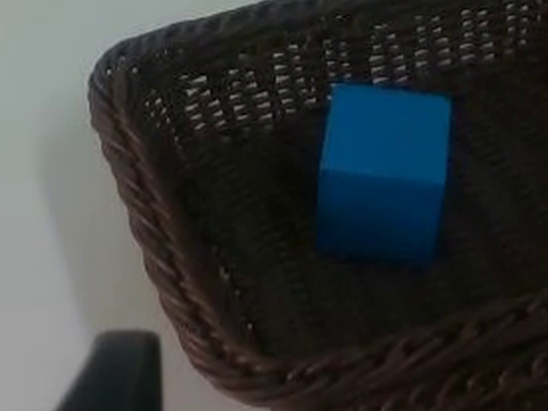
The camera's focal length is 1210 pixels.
For a 30 millimetres opening, is the blue cube narrow enough? (Y/N)

N

From where this photo was taken, how far away is the blue cube? Don't use digits.

four hundred seventy-two millimetres

The blue cube length? Don't use digits.

seventy-one millimetres

